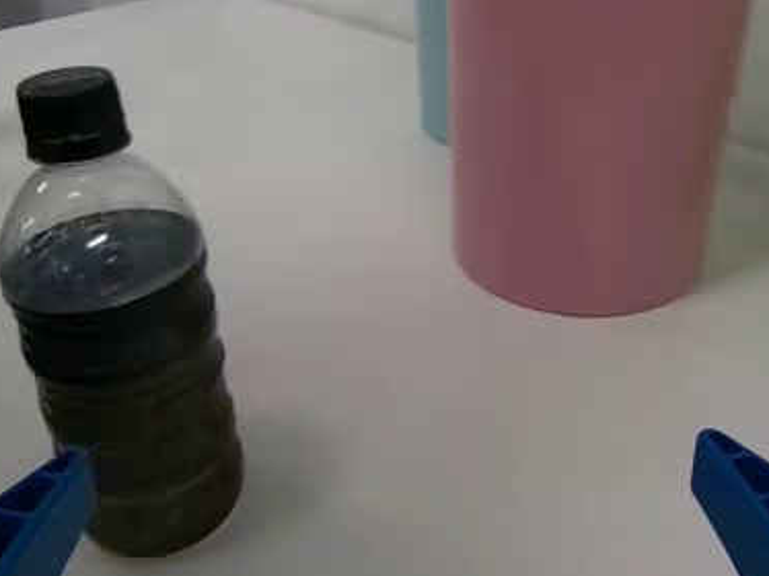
The width of the bottle is 0.064 meters.
